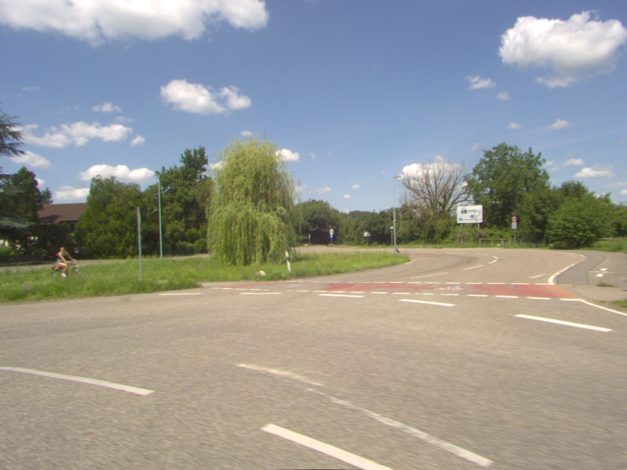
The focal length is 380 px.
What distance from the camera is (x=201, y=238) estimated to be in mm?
52984

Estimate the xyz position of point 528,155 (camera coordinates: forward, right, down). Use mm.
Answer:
(59747, 33430, -11900)

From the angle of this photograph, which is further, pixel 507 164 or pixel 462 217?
pixel 507 164

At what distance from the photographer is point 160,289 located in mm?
14540

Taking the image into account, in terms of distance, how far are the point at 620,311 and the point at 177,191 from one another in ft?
191

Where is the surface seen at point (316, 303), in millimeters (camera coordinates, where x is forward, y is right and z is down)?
(9788, 75, 1680)

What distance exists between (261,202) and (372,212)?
48590mm

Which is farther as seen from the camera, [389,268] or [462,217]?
[462,217]

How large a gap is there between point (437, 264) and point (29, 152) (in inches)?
1576

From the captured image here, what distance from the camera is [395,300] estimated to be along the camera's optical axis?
32.4 feet

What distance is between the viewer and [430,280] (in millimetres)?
15041

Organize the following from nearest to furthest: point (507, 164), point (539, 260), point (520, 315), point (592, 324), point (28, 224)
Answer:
point (592, 324), point (520, 315), point (539, 260), point (28, 224), point (507, 164)

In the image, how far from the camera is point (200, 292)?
45.2 ft

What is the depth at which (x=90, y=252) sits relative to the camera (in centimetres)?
4246

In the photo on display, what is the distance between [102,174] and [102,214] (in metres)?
4.67

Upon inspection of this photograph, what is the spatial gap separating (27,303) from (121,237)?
3274 cm

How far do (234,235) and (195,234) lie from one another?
93.0 feet

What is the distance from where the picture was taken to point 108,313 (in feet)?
30.6

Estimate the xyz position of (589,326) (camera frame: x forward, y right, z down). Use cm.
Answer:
(643, 467, 149)

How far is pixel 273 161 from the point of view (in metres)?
28.4

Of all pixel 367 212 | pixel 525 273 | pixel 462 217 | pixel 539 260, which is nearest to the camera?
pixel 525 273

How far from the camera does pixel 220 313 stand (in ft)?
29.0

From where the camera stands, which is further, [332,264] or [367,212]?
[367,212]
